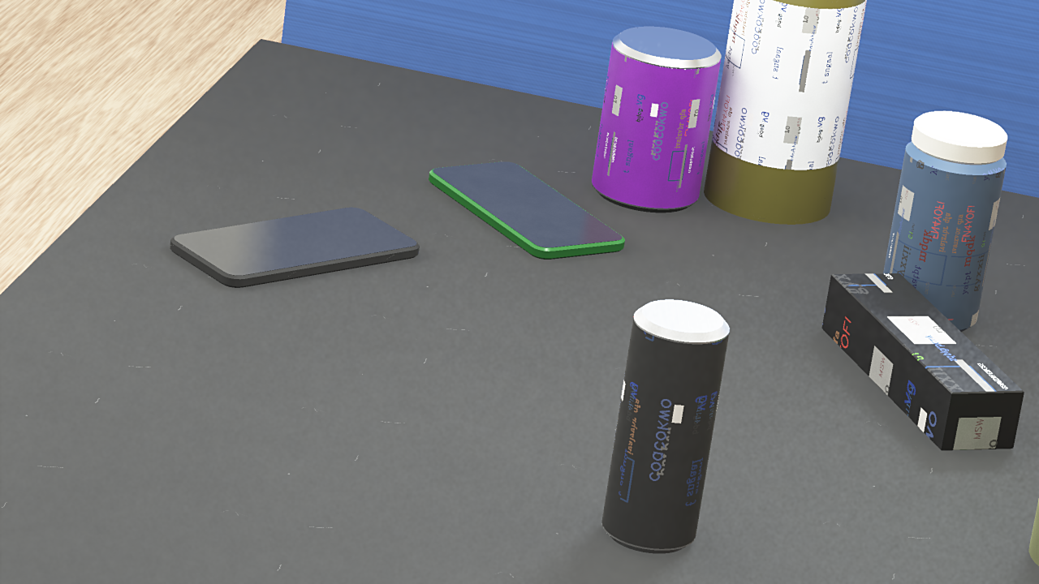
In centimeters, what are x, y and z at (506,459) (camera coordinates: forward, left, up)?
(234.2, 0.7, -9.7)

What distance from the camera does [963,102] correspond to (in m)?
2.976

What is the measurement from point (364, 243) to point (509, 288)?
9.8 centimetres

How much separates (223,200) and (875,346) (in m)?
0.448

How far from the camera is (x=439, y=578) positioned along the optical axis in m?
2.187

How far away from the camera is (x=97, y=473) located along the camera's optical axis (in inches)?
88.66

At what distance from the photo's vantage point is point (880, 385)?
8.240 feet

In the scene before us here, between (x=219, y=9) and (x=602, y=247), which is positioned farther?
(x=219, y=9)

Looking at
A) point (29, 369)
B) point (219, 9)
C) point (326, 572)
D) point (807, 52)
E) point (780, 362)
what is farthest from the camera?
point (219, 9)

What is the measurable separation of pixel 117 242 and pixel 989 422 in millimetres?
562

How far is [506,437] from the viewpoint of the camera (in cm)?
237.0

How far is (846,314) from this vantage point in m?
2.556

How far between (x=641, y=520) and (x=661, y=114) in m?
0.534

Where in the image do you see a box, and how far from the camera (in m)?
(923,362), 2.459 m

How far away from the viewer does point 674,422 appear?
7.273 feet

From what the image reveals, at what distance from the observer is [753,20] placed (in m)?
2.716

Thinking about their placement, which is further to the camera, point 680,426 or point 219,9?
point 219,9

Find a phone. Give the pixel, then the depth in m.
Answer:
[294, 246], 2.579 m

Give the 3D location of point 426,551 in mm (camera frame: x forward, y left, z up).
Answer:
(2215, 51, -142)
